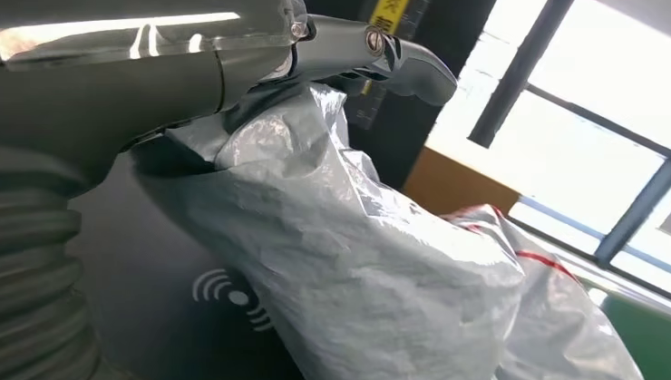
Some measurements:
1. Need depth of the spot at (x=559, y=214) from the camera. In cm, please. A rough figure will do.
241 cm.
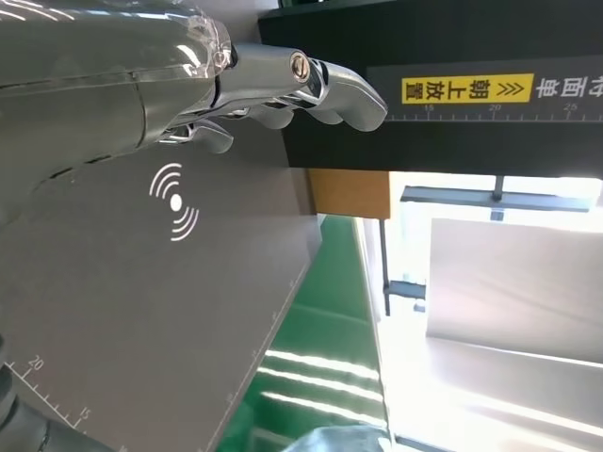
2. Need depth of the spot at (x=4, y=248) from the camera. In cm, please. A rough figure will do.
16 cm.
